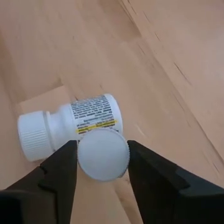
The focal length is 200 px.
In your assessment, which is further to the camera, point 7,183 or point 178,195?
point 7,183

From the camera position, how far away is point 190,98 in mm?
191

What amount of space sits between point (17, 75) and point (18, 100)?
23 mm

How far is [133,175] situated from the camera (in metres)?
0.10

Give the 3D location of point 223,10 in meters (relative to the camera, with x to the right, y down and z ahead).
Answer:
(0.119, -0.109, 0.235)

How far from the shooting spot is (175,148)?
17.3cm

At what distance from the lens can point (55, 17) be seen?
19.4cm

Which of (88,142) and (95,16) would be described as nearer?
(88,142)

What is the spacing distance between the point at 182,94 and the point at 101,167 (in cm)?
12.4

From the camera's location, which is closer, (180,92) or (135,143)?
(135,143)

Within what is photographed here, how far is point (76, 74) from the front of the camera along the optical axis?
0.18 meters

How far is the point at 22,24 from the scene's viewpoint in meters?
0.18

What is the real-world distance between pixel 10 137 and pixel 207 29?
218 mm

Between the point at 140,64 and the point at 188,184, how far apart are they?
5.71 inches

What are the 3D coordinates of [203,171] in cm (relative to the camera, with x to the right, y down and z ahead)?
(7.2, 4.8, 17.1)

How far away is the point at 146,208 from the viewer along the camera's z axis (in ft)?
0.27

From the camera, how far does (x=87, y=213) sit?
0.14m
